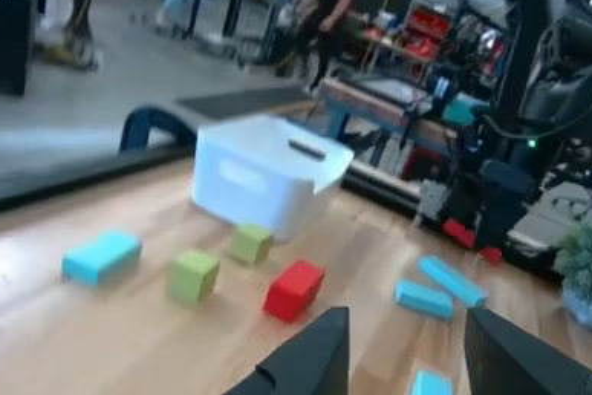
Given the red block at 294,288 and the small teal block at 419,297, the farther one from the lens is the small teal block.
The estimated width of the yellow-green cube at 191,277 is 3.6 centimetres.
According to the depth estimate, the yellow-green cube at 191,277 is 38.4 centimetres from the camera.
